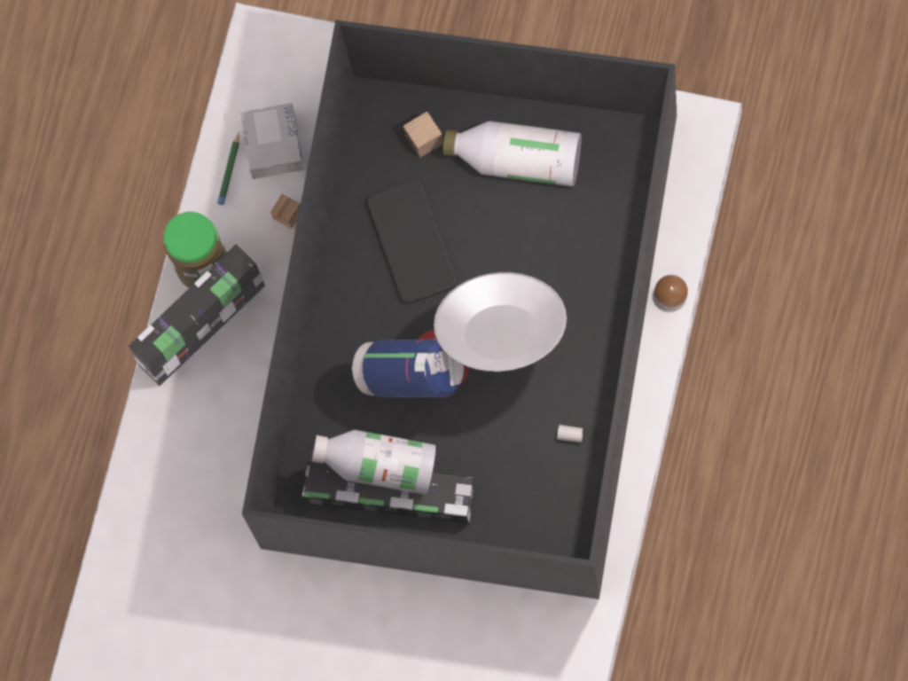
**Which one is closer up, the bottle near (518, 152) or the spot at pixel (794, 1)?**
For the bottle near (518, 152) versus the spot at pixel (794, 1), closer to the camera is the bottle near (518, 152).

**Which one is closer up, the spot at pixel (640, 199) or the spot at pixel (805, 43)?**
For the spot at pixel (640, 199) versus the spot at pixel (805, 43), closer to the camera is the spot at pixel (640, 199).

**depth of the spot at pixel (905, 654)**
Relative to the camera, the spot at pixel (905, 654) sits at a depth of 473 cm.

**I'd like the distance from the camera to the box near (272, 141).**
The estimated depth of the box near (272, 141) from the camera is 429 cm.

